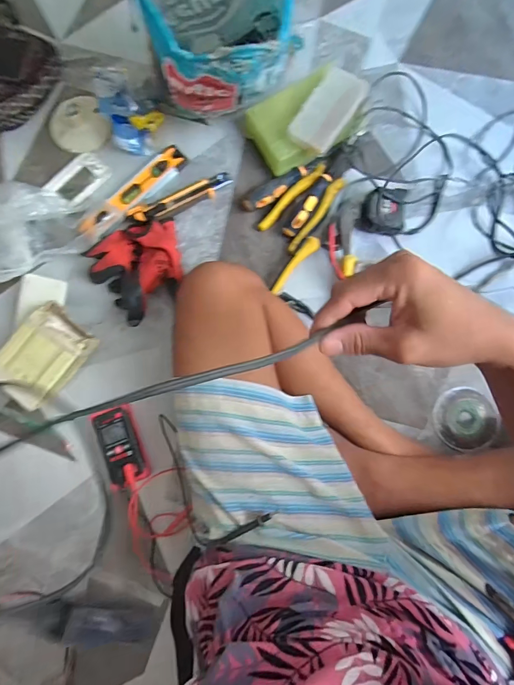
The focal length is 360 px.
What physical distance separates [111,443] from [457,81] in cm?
81.1

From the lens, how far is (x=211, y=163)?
2.065ft

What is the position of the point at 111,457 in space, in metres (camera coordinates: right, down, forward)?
(-0.218, 0.172, 0.540)

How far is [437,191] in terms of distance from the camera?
1.921 feet

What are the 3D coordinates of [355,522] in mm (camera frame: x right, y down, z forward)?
(110, 202, 405)

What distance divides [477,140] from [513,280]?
0.236 m

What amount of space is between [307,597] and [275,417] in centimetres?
18.4

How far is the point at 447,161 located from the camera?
58.3 cm

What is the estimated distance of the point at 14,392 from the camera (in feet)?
1.762

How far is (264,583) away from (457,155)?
66.5 cm

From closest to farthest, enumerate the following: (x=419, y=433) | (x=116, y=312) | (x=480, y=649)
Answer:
(x=480, y=649), (x=419, y=433), (x=116, y=312)

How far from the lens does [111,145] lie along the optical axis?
0.640 m

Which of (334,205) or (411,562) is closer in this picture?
(411,562)

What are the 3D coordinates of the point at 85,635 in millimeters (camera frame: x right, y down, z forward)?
(-116, 199, 246)

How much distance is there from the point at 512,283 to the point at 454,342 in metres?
0.420

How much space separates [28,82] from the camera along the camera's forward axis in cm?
63.3

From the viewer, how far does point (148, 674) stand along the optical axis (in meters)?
0.526

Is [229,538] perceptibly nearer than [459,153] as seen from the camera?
Yes

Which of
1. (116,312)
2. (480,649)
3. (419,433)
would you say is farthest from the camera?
(116,312)

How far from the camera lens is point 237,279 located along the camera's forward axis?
46.3cm

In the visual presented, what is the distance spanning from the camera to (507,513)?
39.3 centimetres

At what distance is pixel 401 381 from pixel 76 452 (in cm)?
52.1

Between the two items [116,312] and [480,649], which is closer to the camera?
[480,649]
